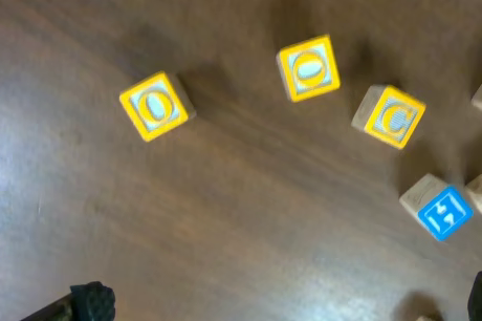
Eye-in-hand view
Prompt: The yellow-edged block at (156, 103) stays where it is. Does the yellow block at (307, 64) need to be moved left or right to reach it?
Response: left

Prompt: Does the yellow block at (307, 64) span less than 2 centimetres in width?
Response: nope

